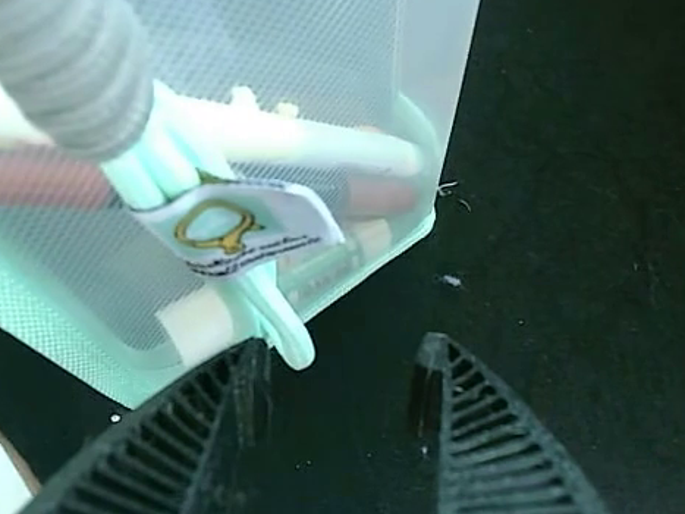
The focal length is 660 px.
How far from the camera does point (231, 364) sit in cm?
12.4

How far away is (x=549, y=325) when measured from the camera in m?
0.251

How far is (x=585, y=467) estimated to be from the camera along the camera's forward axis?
23.6 cm

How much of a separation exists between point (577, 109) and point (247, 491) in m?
0.197

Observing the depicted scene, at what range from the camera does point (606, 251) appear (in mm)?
257

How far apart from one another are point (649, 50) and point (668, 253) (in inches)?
3.42

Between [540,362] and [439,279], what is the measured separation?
46 mm

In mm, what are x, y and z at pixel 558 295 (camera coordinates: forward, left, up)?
(254, -79, -14)

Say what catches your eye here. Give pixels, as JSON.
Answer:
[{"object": "small paper tag", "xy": [238, 221]}, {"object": "grey ribbed barrel", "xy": [33, 12]}]

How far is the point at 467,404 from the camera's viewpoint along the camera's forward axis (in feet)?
0.352

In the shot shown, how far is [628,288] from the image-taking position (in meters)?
0.252

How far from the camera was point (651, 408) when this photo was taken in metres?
0.239

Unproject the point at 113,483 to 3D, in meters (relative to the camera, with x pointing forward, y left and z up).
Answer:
(0.090, 0.031, -0.031)

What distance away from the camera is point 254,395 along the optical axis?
0.409 ft

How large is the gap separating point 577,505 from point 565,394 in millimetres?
165
